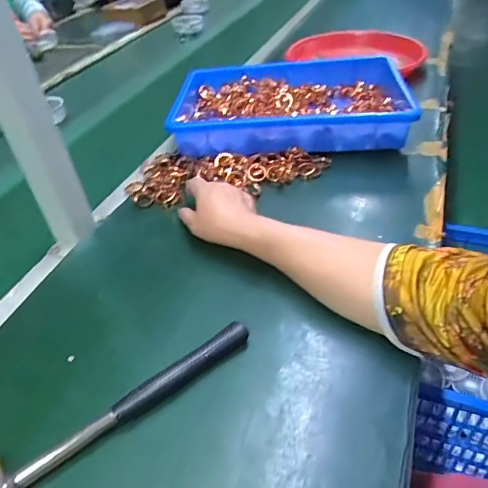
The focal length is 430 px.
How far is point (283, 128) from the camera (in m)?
0.700
